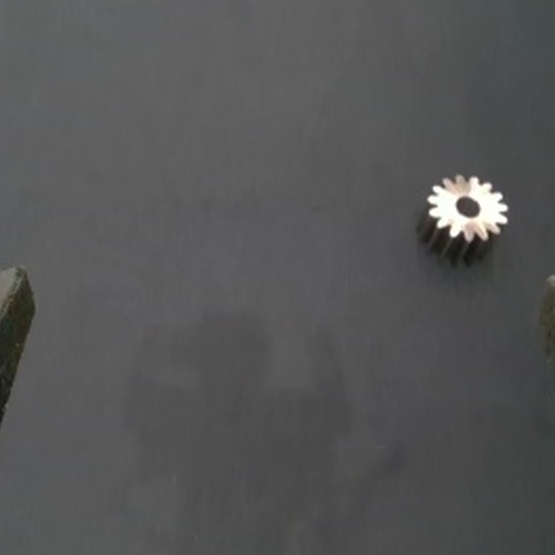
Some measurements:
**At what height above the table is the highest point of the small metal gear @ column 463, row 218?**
0.034 metres

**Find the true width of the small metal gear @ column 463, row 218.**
0.044 metres

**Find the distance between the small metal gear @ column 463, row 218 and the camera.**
0.423 metres

